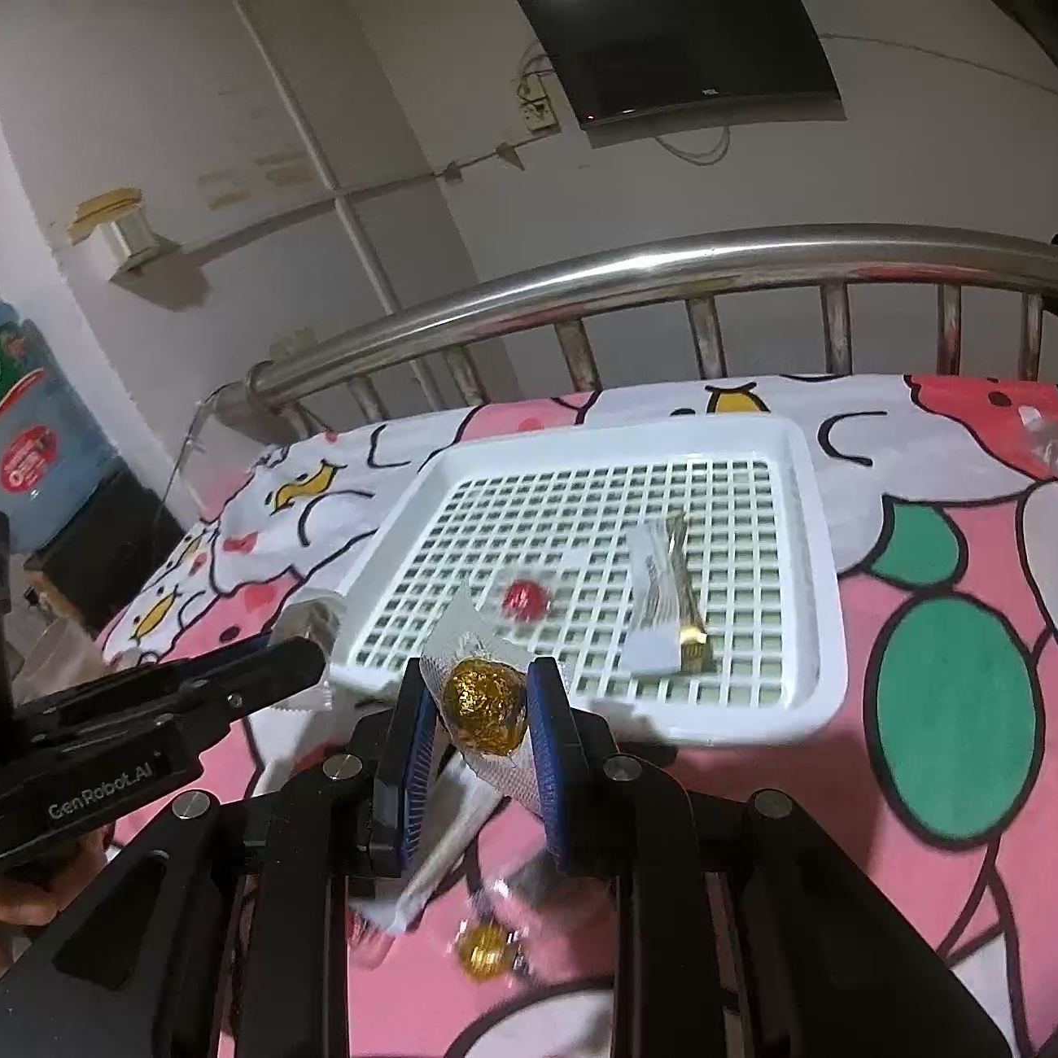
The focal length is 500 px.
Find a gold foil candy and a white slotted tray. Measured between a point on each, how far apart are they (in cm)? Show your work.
Gold foil candy: pixel (481, 692), depth ≈ 12.0 cm
White slotted tray: pixel (553, 501), depth ≈ 38.2 cm
Gap in the image plane ≈ 9.1 cm
Depth gap = 38.2 - 12.0 = 26.2 cm
Total distance = √(gap in the image plane² + depth gap²) = √(9.1² + 26.2²) = 27.7 cm
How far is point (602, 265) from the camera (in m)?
0.41
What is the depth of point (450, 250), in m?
1.32
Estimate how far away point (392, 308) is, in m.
1.07
